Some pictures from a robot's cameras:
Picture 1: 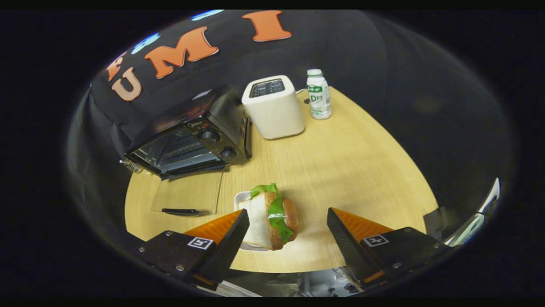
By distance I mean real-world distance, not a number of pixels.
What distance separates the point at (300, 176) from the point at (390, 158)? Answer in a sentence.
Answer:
Measured in 3D, the distance from the point at (300, 176) to the point at (390, 158) is 22.8 centimetres.
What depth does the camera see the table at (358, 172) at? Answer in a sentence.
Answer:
Along the camera's viewing axis, the table at (358, 172) is 28.3 centimetres out.
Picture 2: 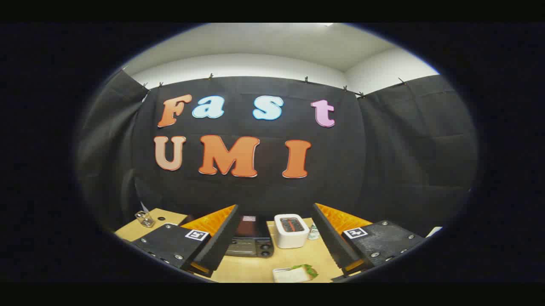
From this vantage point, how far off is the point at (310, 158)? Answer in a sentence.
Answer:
Seen from the camera, the point at (310, 158) lies at a depth of 77.5 centimetres.
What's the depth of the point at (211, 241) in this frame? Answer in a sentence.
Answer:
The range from the camera to the point at (211, 241) is 6.6 centimetres.
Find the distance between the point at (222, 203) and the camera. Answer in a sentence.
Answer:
From the viewpoint of this photo, the point at (222, 203) is 68.0 centimetres away.
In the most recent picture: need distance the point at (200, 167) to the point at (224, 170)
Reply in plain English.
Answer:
Straight-line distance, the point at (200, 167) to the point at (224, 170): 14.7 centimetres.
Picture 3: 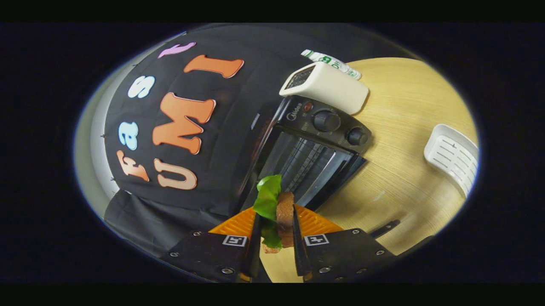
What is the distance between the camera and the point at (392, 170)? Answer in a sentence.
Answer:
Relative to the camera, the point at (392, 170) sits at a depth of 16.4 centimetres.
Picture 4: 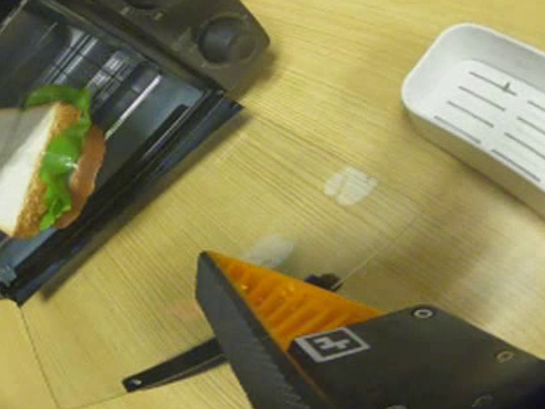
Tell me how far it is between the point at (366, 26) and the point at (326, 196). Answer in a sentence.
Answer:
The vector from the point at (366, 26) to the point at (326, 196) has a length of 14.3 centimetres.
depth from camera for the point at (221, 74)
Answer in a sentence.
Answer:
The point at (221, 74) lies at roughly 27.0 centimetres from the camera.
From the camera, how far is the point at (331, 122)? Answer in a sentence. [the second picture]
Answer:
From where the picture was taken, the point at (331, 122) is about 81.8 centimetres away.
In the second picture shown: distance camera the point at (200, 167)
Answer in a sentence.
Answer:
The distance between the camera and the point at (200, 167) comes out to 67.5 centimetres.
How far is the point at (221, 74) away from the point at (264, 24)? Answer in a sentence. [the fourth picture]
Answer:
The 3D distance between the point at (221, 74) and the point at (264, 24) comes to 9.7 centimetres.
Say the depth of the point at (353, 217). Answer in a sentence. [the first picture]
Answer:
The point at (353, 217) sits 10.9 centimetres from the camera.
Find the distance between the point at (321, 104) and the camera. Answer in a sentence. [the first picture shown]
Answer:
Looking through the camera, the point at (321, 104) is about 39.1 centimetres away.
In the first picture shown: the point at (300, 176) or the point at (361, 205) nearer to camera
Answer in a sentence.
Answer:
Out of the point at (300, 176) and the point at (361, 205), closest to the camera is the point at (361, 205).
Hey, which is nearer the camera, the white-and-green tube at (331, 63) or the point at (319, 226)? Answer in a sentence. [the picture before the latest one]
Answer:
The nearer to the camera, of the white-and-green tube at (331, 63) and the point at (319, 226), is the point at (319, 226).
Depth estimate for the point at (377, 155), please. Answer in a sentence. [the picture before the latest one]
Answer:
Seen from the camera, the point at (377, 155) lies at a depth of 20.4 centimetres.
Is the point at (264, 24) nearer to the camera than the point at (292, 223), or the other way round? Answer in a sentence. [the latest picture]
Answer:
Between the point at (292, 223) and the point at (264, 24), the one that comes first in depth is the point at (292, 223).
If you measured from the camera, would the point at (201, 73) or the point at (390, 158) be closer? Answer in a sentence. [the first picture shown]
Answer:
The point at (201, 73) and the point at (390, 158) differ in depth, and the closer of them is the point at (390, 158).
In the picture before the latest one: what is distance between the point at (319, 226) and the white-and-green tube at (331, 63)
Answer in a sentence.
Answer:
In the real scene, the point at (319, 226) and the white-and-green tube at (331, 63) are separated by 35.8 centimetres, point to point.
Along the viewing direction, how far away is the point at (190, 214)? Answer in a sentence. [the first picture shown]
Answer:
Looking through the camera, the point at (190, 214) is about 30.2 centimetres away.
